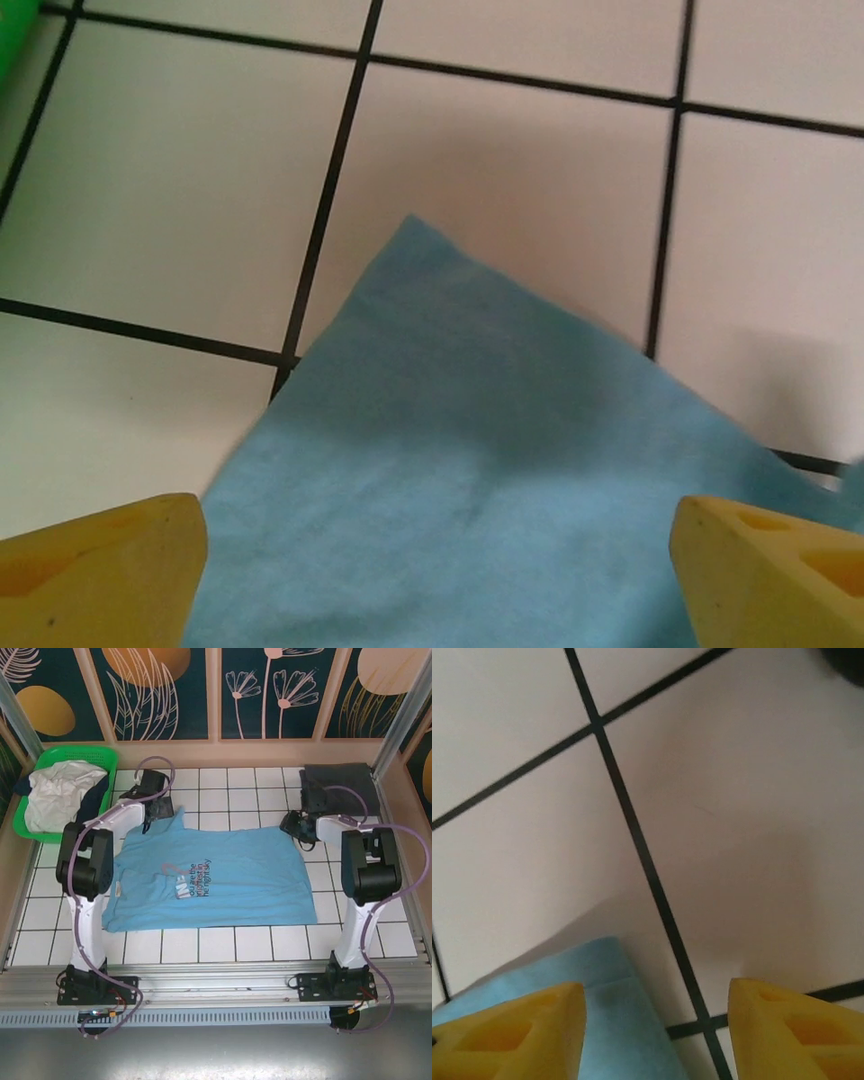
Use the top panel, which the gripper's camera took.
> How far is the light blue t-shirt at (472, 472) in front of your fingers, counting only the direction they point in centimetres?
4.2
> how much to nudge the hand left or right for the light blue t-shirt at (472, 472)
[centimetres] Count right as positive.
1.0
